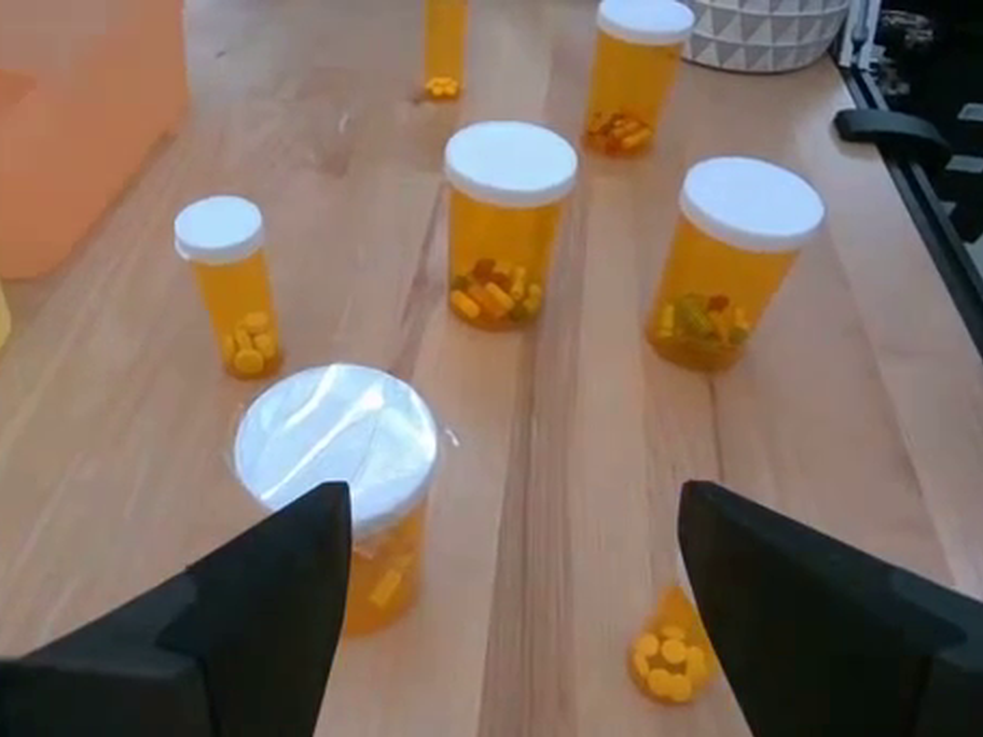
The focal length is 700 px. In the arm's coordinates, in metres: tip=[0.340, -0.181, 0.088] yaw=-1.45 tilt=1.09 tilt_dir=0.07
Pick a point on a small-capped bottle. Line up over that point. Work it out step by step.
Small-capped bottle: pixel (229, 276)
Where the gripper would land: (464, 713)
Error right in the picture ≈ -0.076 m
Error up in the picture ≈ 0.111 m
Picture right, in the arm's axes = (cos(yaw), sin(yaw)) = (cos(-1.45), sin(-1.45)) = (0.121, -0.993)
Picture up, in the arm's axes = (-sin(yaw), cos(yaw)) = (0.993, 0.121)
Move = error right × picture right + error up × picture up = -0.076 × (0.121, -0.993) + 0.111 × (0.993, 0.121) = (0.101, 0.089) m
New position = tip + move = (0.340, -0.181) + (0.101, 0.089) = (0.441, -0.092) m
Distance to move = √(0.101² + 0.089²) = 0.135 m
Lined up before moving (within 0.02 m)? 0.135 ≥ 0.02, so no
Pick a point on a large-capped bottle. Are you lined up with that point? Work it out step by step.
Large-capped bottle: pixel (339, 436)
Where the gripper would land: (464, 713)
Error right in the picture ≈ -0.034 m
Error up in the picture ≈ 0.036 m
Picture right, in the arm's axes = (cos(yaw), sin(yaw)) = (cos(-1.45), sin(-1.45)) = (0.121, -0.993)
Picture up, in the arm's axes = (-sin(yaw), cos(yaw)) = (0.993, 0.121)
Move = error right × picture right + error up × picture up = -0.034 × (0.121, -0.993) + 0.036 × (0.993, 0.121) = (0.032, 0.038) m
New position = tip + move = (0.340, -0.181) + (0.032, 0.038) = (0.372, -0.143) m
Distance to move = √(0.032² + 0.038²) = 0.050 m
Lined up (within 0.02 m)? 0.050 ≥ 0.02, so no
